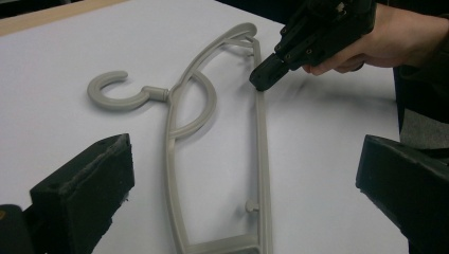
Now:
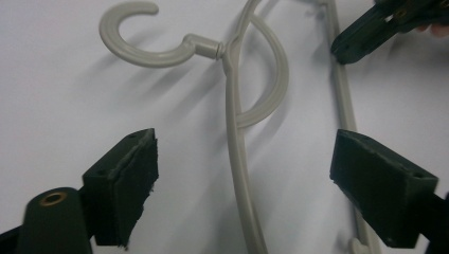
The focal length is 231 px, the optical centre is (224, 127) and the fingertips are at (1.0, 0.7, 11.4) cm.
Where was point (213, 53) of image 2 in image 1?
[161, 96]
